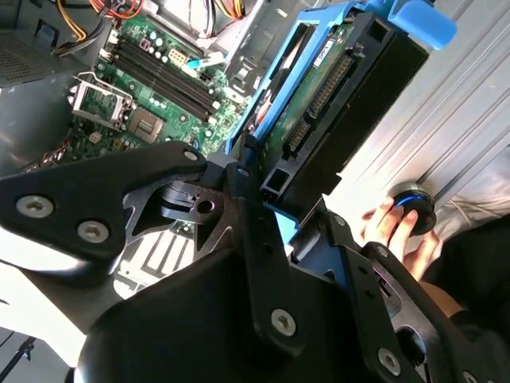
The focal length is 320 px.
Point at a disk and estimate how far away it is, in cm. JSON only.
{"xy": [343, 104], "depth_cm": 10.6}
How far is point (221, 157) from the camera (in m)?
0.13
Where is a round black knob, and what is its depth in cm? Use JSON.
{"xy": [413, 207], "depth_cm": 43.1}
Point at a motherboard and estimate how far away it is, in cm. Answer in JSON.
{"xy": [152, 88], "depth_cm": 39.8}
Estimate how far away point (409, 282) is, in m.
0.11
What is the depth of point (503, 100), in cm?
39.9
